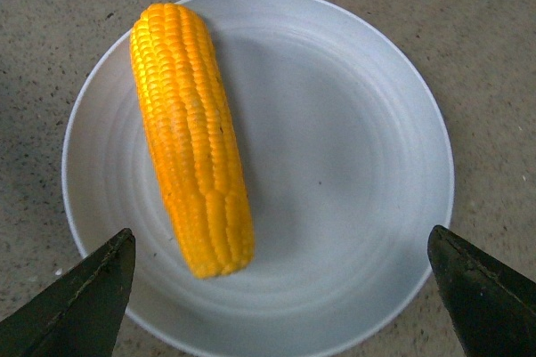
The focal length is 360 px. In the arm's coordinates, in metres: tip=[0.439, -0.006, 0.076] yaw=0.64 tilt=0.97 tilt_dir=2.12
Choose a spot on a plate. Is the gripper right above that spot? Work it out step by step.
Plate: at (343, 140)
Where the gripper would land: (237, 279)
Offset right in the image ≈ 0.066 m
Offset up in the image ≈ 0.088 m
Image right, in the arm's axes = (cos(yaw), sin(yaw)) = (cos(0.64), sin(0.64)) = (0.802, 0.597)
Image up, in the arm's axes = (-sin(yaw), cos(yaw)) = (-0.597, 0.802)
Move = offset right · image right + offset up · image up = 0.066 · (0.802, 0.597) + 0.088 · (-0.597, 0.802) = (0.000, 0.110) m
Target = tip + move = (0.439, -0.006) + (0.000, 0.110) = (0.439, 0.104) m
Distance to move = √(0.000² + 0.110²) = 0.110 m
Lined up (within 0.02 m)? 0.110 ≥ 0.02, so no
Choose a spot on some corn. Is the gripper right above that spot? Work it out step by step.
Corn: at (182, 100)
Where the gripper would land: (237, 279)
Offset right in the image ≈ -0.037 m
Offset up in the image ≈ 0.084 m
Image right, in the arm's axes = (cos(yaw), sin(yaw)) = (cos(0.64), sin(0.64)) = (0.802, 0.597)
Image up, in the arm's axes = (-sin(yaw), cos(yaw)) = (-0.597, 0.802)
Move = offset right · image right + offset up · image up = -0.037 · (0.802, 0.597) + 0.084 · (-0.597, 0.802) = (-0.080, 0.045) m
Target = tip + move = (0.439, -0.006) + (-0.080, 0.045) = (0.359, 0.039) m
Distance to move = √((-0.080)² + 0.045²) = 0.092 m
Lined up (within 0.02 m)? 0.092 ≥ 0.02, so no
